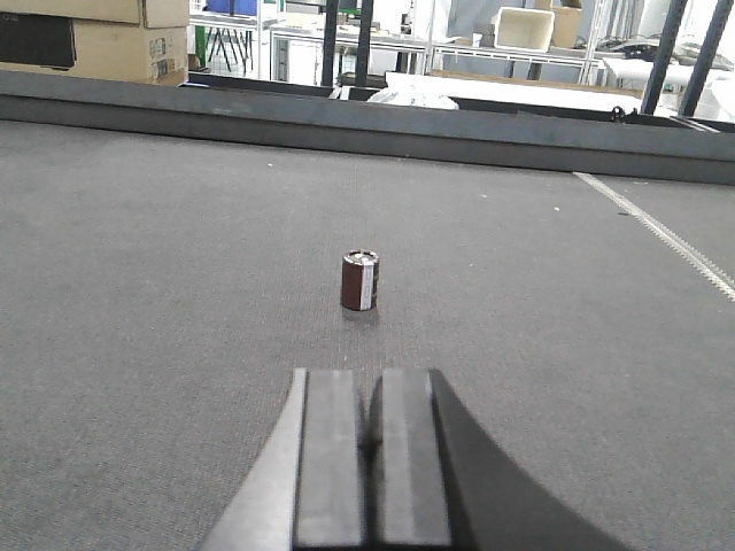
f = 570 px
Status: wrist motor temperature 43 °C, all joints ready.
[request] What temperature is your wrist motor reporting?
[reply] My wrist motor is reporting 43 °C.
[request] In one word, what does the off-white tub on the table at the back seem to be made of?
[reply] Plastic
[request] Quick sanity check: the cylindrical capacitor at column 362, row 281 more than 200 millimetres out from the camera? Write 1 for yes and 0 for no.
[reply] 1
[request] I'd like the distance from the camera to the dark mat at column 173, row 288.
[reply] ~469 millimetres
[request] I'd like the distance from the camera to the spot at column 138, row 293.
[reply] ~456 millimetres
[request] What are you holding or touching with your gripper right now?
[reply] Nothing.
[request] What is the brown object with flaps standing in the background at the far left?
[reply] It looks like a cardboard box.
